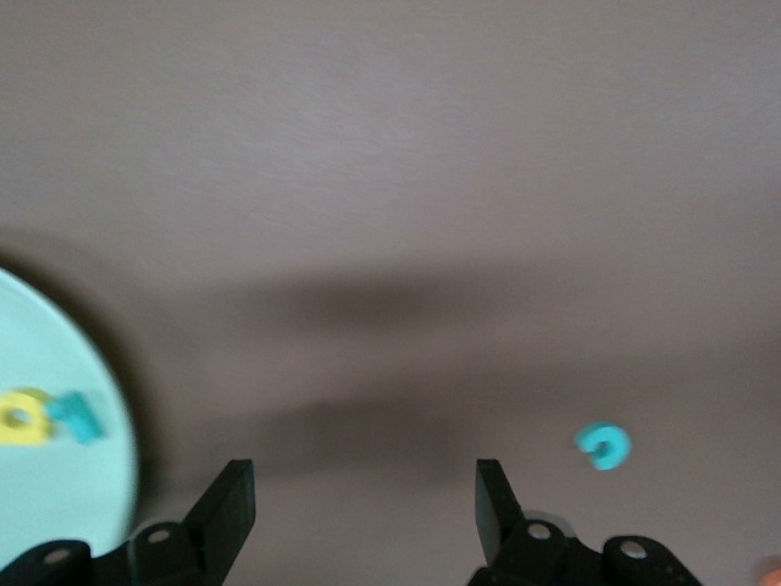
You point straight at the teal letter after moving 13 cm left and 0 cm up.
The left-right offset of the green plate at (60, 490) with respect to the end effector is 15 cm left.
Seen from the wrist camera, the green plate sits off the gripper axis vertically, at 3 cm down.
